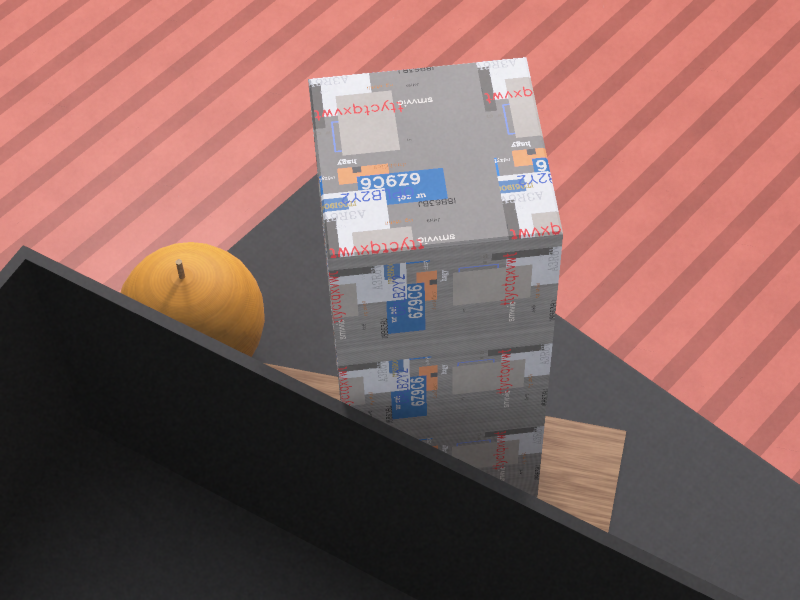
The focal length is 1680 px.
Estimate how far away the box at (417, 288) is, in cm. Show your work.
True size ≈ 6.9 cm
Opposite edges: (330, 297), (558, 274)
Apparent size = √((558 - 330)² + (297 - 274)²) = 229 px
Depth = focal length × true size / apparent size = 1680 × 6.9 / 229 = 50.6 cm
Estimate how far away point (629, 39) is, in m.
1.83
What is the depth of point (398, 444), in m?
0.55
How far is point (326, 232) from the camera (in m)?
0.49
